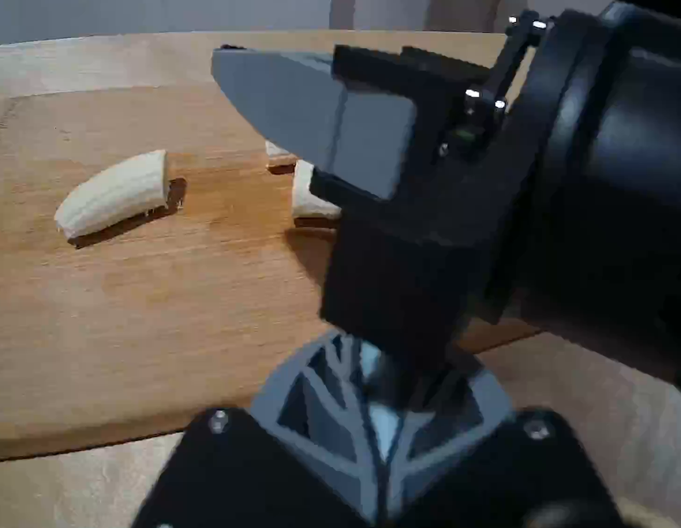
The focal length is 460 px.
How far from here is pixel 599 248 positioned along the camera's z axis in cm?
8.3

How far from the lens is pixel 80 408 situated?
6.12 inches

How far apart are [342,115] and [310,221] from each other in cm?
12.6

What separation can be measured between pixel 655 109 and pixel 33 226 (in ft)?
0.814

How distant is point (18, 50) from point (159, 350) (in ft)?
1.349

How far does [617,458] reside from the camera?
0.170 metres

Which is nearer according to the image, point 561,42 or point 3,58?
point 561,42

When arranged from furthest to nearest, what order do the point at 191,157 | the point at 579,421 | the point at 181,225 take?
1. the point at 191,157
2. the point at 181,225
3. the point at 579,421

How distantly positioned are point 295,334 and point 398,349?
12.6 centimetres

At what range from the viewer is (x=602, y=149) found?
77mm

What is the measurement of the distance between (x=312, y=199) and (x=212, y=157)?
8.4 cm

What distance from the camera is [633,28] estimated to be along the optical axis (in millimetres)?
79

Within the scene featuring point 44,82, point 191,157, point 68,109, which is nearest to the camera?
point 191,157

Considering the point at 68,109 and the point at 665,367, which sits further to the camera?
the point at 68,109

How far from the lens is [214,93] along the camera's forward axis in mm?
323

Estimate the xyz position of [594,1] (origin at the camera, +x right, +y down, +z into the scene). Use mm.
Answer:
(1038, -1065, 1594)

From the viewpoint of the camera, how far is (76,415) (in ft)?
0.505

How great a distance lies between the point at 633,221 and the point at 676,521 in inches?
5.85

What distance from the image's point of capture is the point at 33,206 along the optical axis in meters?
0.222

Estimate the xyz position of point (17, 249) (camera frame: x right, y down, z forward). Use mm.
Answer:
(-146, -4, 201)

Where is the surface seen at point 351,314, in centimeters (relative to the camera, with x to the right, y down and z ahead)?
(0.1, 0.7, 6.2)

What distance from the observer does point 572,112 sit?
0.076 meters

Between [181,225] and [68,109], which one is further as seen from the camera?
[68,109]
